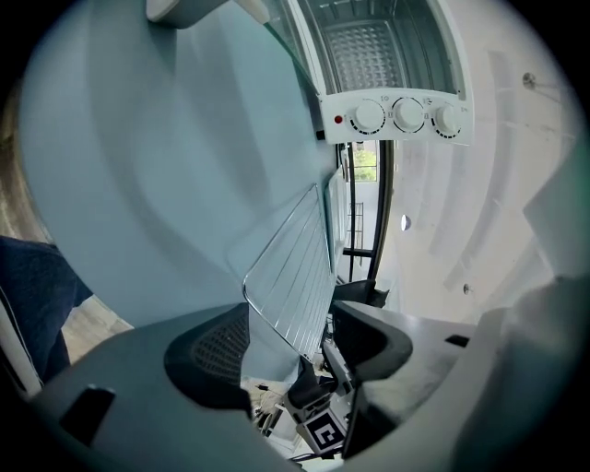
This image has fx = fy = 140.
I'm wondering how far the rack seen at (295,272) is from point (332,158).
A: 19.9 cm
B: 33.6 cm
B

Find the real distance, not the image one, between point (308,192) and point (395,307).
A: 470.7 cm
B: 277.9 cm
A

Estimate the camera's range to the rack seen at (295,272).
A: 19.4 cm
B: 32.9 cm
A

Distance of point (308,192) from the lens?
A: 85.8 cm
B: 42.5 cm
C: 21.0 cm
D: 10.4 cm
C

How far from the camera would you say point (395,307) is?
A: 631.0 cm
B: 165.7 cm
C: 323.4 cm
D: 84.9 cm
C

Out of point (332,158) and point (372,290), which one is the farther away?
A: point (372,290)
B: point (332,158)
A

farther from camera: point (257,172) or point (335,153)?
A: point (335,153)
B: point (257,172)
A

